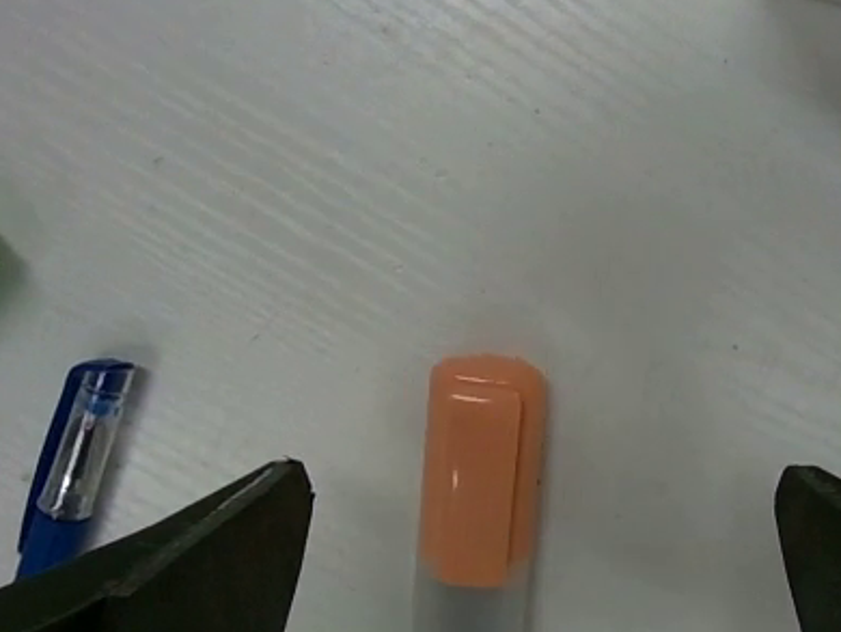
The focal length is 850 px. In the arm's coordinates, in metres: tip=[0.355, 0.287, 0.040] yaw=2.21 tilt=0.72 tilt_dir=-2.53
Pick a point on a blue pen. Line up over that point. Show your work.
Blue pen: at (78, 443)
Going straight down, the gripper lands at: (537, 455)
Offset right in the image ≈ -0.095 m
Offset up in the image ≈ 0.001 m
Image right, in the arm's axes = (cos(yaw), sin(yaw)) = (cos(2.21), sin(2.21)) = (-0.597, 0.803)
Image up, in the arm's axes = (-sin(yaw), cos(yaw)) = (-0.803, -0.597)
Move = offset right × image right + offset up × image up = -0.095 × (-0.597, 0.803) + 0.001 × (-0.803, -0.597) = (0.056, -0.077) m
Goal = tip + move = (0.355, 0.287) + (0.056, -0.077) = (0.411, 0.210) m
Length of the move = √(0.056² + (-0.077)²) = 0.095 m
Lined up before the move (within 0.02 m)? 0.095 ≥ 0.02, so no
